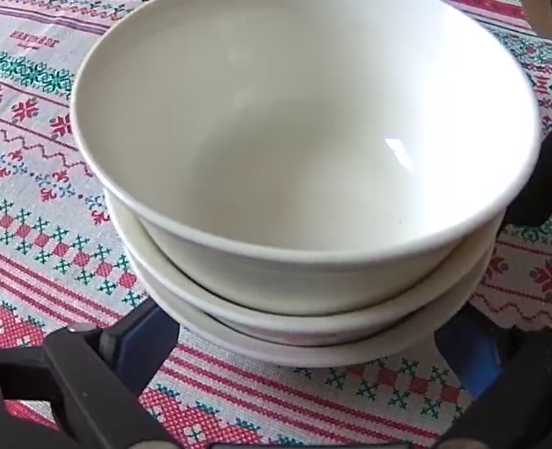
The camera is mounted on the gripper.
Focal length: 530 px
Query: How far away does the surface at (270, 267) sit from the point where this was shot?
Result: The depth is 3 in.
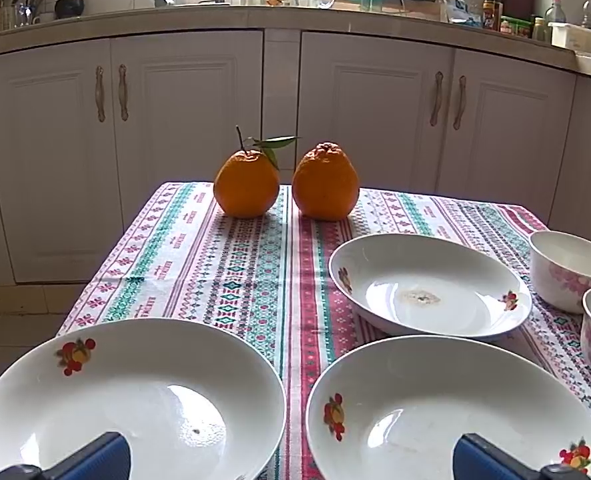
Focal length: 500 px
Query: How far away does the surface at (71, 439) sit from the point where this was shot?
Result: The depth is 10 in.
